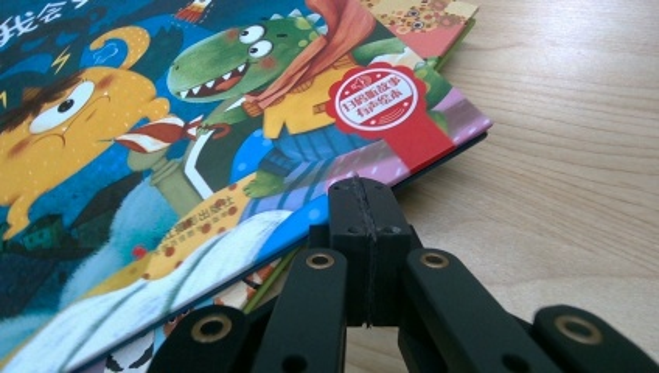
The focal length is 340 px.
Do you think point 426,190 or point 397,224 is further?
point 426,190

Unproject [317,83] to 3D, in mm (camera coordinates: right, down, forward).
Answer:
(-4, -39, 127)

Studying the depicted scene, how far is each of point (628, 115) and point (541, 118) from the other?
0.101 ft

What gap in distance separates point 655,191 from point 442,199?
71 mm

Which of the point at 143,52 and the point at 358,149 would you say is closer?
the point at 358,149

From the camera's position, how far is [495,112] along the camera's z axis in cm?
14.7

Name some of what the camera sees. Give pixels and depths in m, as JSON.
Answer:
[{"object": "blue cover", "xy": [193, 117], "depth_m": 0.129}]

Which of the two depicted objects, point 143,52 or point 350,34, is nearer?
point 350,34

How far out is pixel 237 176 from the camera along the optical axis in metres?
0.11

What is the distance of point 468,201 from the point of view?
0.13 metres

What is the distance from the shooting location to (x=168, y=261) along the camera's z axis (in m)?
0.09

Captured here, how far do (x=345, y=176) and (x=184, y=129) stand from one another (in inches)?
2.65

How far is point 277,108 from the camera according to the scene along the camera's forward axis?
124mm

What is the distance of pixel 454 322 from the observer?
52mm

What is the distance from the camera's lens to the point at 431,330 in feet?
0.19

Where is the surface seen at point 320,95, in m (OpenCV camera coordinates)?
(-0.003, -0.033, 0.123)

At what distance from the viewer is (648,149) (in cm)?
12.5

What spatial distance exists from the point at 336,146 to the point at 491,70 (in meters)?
0.10
